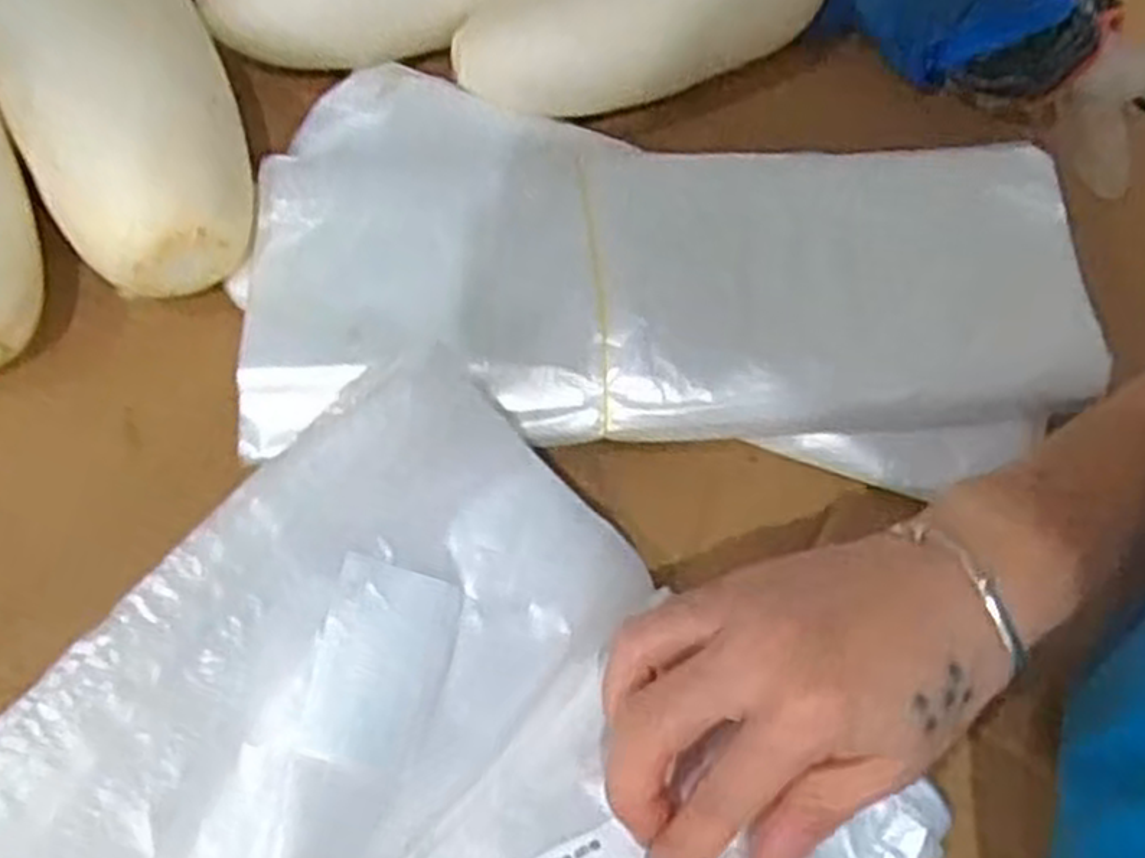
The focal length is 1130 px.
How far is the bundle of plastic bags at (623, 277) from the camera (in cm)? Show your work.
Opposite edges: (236, 282), (1102, 326)
True size ≈ 33.2 cm
Size in the image = sqrt((1102 - 236)^2 + (326 - 282)^2) = 867 px
Distance = focal length * true size / size in the image = 1130 * 33.2 / 867 = 43.3 cm
